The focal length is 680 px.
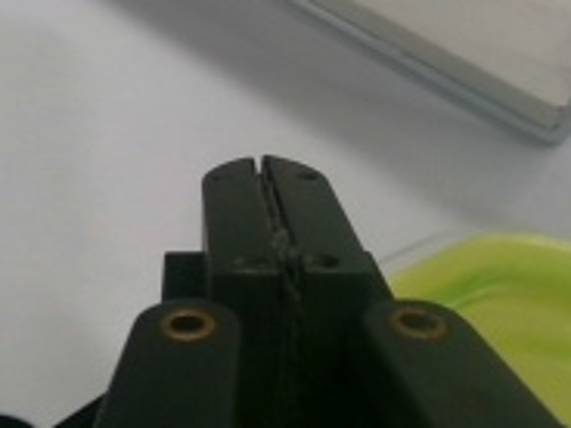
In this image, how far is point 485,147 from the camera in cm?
21.4

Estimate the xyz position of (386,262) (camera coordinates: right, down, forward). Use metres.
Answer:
(0.027, 0.013, 0.193)

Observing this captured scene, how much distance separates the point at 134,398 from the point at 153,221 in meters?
0.137

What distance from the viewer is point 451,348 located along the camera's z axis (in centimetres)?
7.1

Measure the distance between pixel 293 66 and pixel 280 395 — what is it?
0.160m

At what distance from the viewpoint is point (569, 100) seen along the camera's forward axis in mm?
206

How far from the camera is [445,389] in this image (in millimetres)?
64

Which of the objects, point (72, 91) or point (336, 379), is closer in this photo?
point (336, 379)

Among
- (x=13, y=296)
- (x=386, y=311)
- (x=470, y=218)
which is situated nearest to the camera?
(x=386, y=311)

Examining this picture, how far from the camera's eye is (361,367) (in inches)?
2.89

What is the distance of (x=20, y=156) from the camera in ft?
0.663

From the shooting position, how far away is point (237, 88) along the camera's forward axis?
0.721 feet

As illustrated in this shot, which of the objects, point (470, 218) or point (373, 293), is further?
point (470, 218)

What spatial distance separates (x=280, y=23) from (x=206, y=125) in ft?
0.166

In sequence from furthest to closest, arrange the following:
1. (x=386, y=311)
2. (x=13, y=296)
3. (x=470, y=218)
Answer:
(x=470, y=218) → (x=13, y=296) → (x=386, y=311)

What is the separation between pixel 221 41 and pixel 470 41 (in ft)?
0.263

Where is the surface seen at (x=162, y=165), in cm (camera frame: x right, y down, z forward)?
(-3.8, -1.5, 20.4)

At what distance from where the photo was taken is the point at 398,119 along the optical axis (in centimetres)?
21.7

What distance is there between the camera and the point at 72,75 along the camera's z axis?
0.717ft

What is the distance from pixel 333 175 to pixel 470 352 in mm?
138

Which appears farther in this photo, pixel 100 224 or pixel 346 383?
pixel 100 224

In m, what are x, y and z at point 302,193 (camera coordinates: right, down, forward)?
(0.002, -0.003, 0.102)

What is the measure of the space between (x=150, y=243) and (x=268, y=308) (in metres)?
0.114
